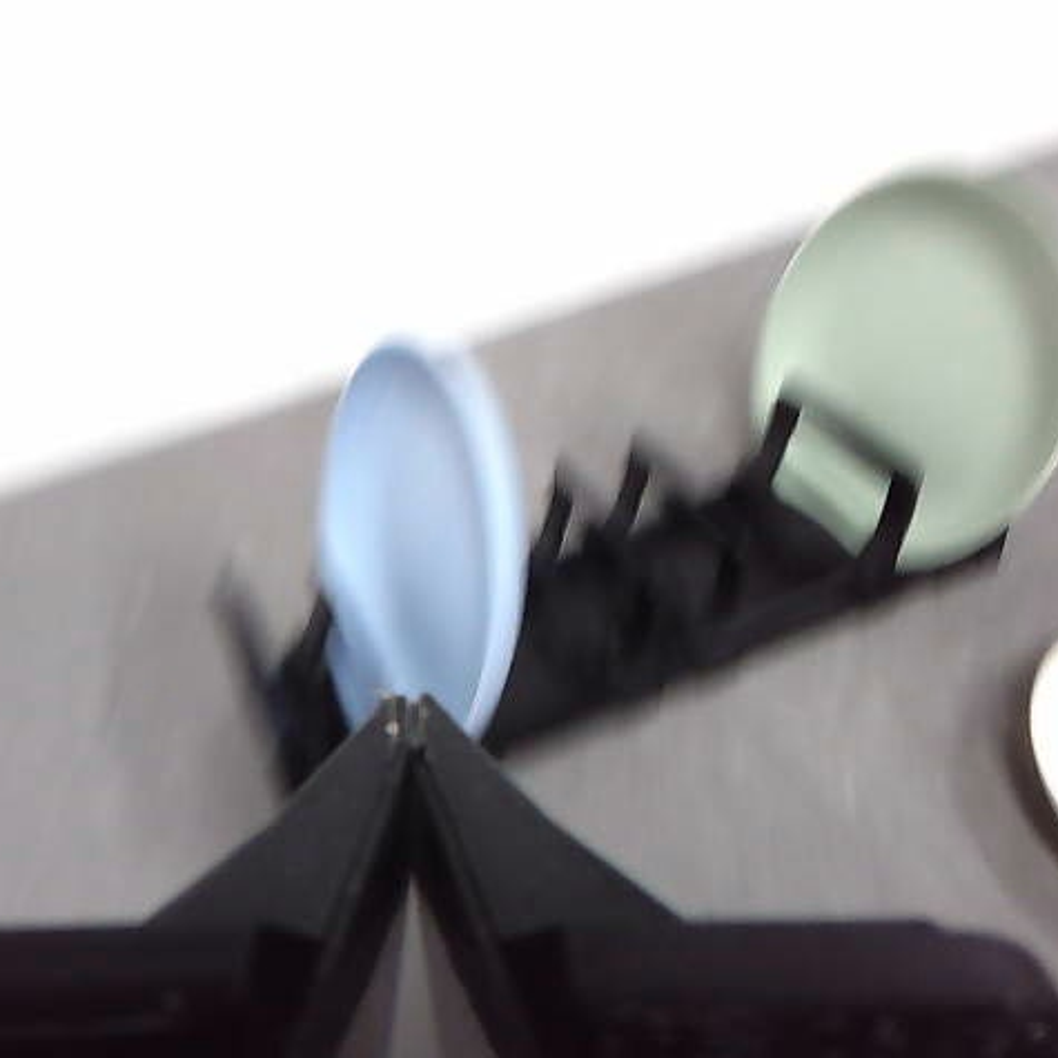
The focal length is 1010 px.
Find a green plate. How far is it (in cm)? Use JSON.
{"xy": [934, 312], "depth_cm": 52.5}
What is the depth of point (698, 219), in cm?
86.2
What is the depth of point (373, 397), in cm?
49.2
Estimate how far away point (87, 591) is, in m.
0.638
